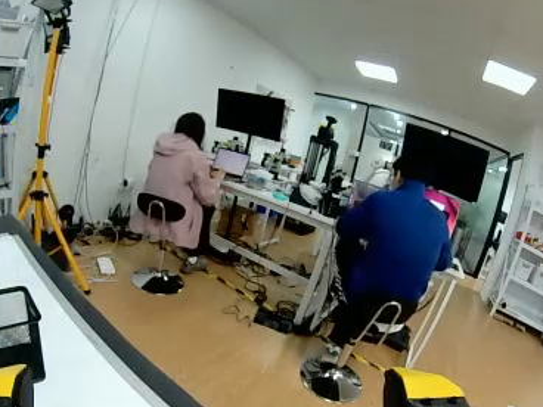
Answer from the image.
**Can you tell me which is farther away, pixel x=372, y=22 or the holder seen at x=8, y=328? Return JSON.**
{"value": "pixel x=372, y=22"}

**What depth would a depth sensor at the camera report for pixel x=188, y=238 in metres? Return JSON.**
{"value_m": 1.82}

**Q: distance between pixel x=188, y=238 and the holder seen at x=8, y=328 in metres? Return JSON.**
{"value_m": 1.64}

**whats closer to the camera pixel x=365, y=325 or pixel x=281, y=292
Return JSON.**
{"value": "pixel x=365, y=325"}

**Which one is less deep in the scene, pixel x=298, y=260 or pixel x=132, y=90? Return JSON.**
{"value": "pixel x=132, y=90"}

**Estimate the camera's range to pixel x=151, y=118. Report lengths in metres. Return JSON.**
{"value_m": 2.90}

